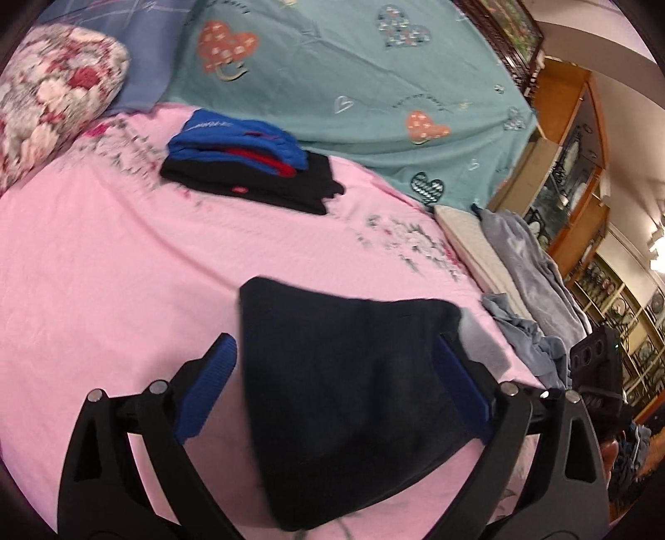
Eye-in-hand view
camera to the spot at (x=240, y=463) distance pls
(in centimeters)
That's 11.7 cm.
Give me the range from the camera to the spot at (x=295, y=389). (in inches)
I'd estimate 6.2 in.
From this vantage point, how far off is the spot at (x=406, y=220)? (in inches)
About 25.4 in from the camera.
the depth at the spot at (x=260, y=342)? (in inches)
Somewhere near 7.0 in.
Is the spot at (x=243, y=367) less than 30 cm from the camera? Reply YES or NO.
YES
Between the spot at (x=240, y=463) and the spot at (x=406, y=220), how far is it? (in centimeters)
Around 63.2 cm.
